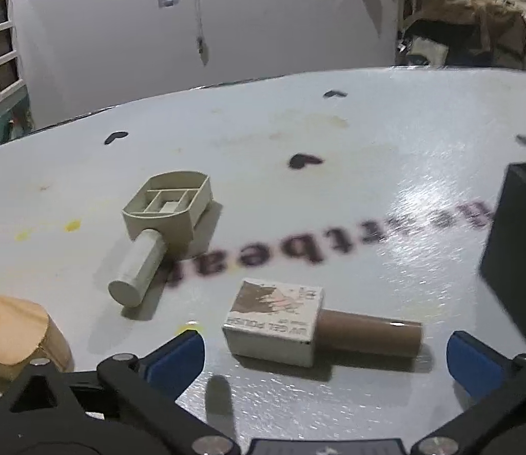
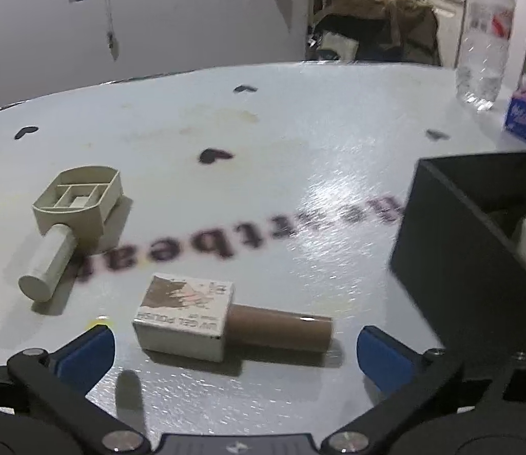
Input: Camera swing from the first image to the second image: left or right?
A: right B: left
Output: A
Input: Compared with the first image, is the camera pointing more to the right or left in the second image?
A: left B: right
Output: B
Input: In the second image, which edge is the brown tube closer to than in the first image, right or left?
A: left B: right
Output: A
